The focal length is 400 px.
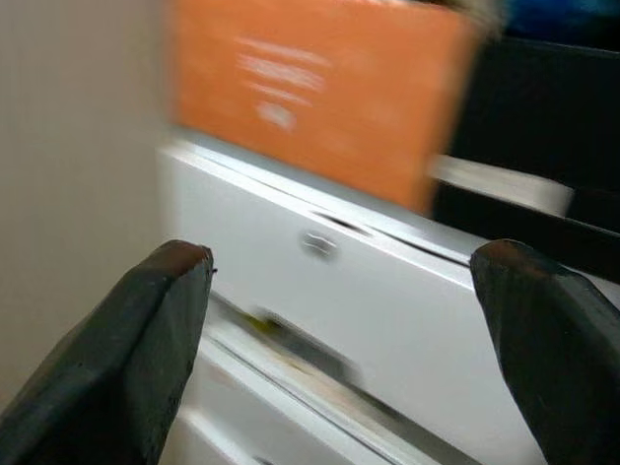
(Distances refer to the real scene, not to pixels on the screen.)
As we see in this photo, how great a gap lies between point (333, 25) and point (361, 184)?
11.6cm

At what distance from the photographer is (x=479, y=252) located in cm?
9.8

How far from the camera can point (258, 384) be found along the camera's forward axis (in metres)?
0.48

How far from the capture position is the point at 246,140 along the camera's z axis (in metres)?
0.36

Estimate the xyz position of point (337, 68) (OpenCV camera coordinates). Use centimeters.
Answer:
(2.0, -11.8, 28.8)

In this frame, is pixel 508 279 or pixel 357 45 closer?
pixel 508 279

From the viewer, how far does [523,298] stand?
77 millimetres

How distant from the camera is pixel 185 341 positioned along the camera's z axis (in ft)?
0.27

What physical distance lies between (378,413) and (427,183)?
260 mm

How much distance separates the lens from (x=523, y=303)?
0.08 m

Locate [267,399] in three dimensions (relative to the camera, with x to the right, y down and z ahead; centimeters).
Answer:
(-5.0, 19.7, 47.7)

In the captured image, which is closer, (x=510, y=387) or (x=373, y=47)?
(x=510, y=387)

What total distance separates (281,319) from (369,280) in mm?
120

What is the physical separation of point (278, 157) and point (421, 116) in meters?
0.13

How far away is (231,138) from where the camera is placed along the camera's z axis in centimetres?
37.1

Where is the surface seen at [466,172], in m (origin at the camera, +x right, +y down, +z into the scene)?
(0.104, -0.039, 0.265)

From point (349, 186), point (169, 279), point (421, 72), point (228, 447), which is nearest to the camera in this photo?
point (169, 279)

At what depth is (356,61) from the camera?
0.914ft

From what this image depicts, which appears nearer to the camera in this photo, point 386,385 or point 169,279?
point 169,279

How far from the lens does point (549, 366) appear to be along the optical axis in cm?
7.1

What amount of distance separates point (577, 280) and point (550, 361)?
0.01 metres

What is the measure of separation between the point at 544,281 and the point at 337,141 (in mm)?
255

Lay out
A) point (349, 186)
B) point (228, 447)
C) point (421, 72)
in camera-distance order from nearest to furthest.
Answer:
1. point (421, 72)
2. point (349, 186)
3. point (228, 447)
